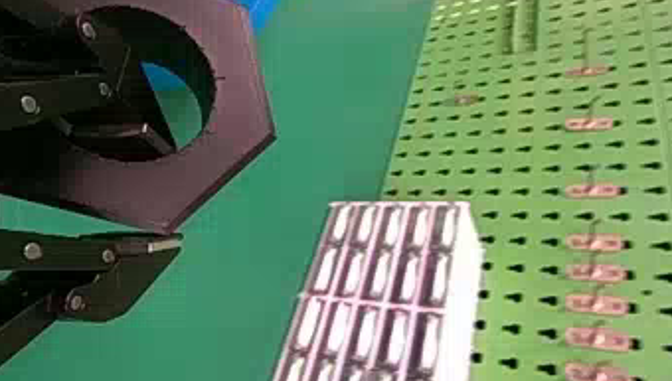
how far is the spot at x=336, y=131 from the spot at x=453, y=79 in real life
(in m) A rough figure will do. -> approx. 0.41 metres
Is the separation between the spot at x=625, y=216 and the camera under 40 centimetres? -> no
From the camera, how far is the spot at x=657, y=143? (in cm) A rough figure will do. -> approx. 70 centimetres
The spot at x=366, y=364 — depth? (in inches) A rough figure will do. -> approx. 21 inches
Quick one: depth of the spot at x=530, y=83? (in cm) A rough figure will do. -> approx. 89 centimetres
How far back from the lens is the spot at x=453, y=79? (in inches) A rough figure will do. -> approx. 39 inches
